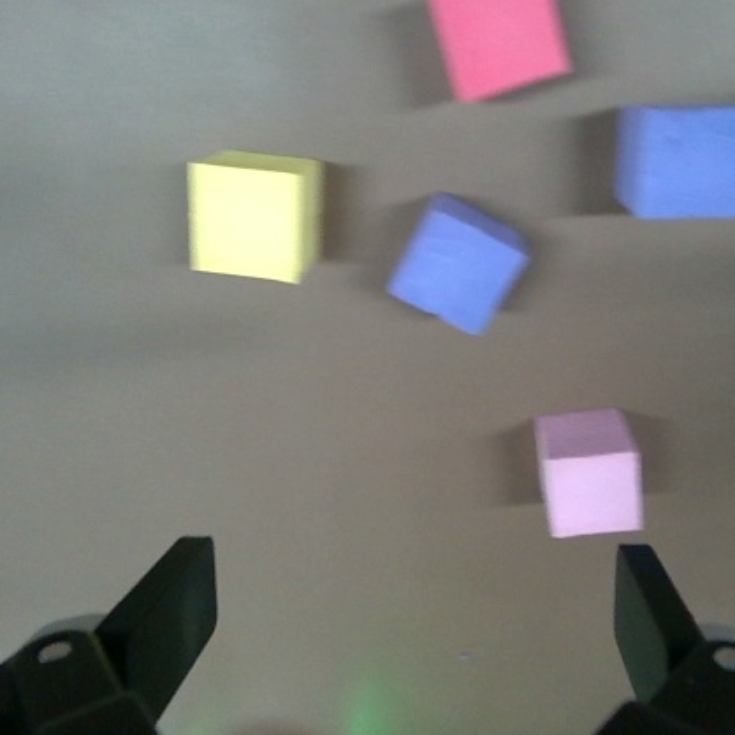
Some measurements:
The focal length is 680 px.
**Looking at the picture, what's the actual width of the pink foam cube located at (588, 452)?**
0.067 m

